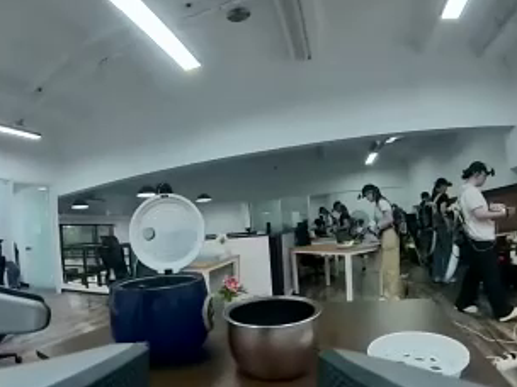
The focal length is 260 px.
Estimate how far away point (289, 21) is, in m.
2.429
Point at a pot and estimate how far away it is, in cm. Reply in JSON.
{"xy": [272, 336], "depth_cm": 48.8}
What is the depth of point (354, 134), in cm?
293.4
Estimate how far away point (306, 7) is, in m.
2.210
